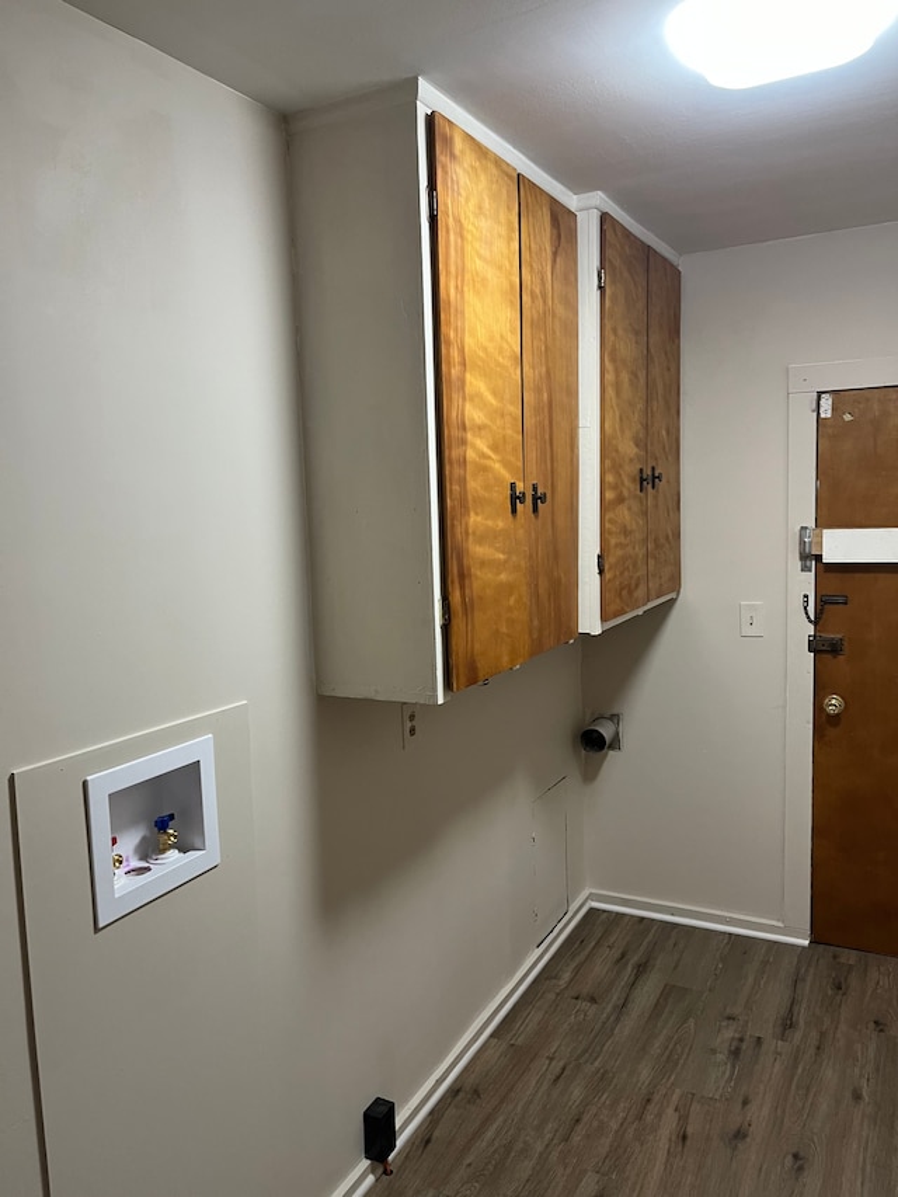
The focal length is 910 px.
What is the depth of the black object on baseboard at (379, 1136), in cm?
209.0
